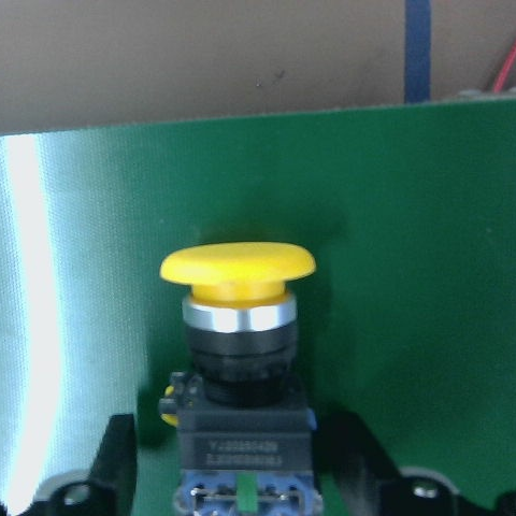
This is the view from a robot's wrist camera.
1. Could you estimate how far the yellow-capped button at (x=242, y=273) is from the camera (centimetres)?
About 12.9 cm from the camera.
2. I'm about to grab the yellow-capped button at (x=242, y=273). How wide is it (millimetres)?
I'd estimate 18 mm.
